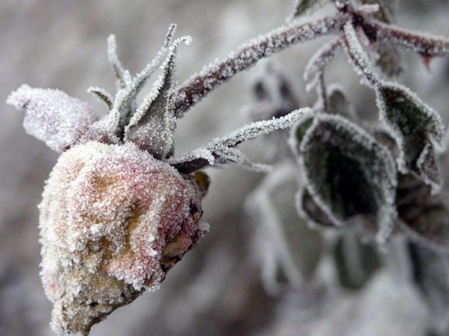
Q: The dark green leaf @ (348, 172) — depth in m? Use a full sentence.
A: The dark green leaf @ (348, 172) is at a depth of 0.172 m.
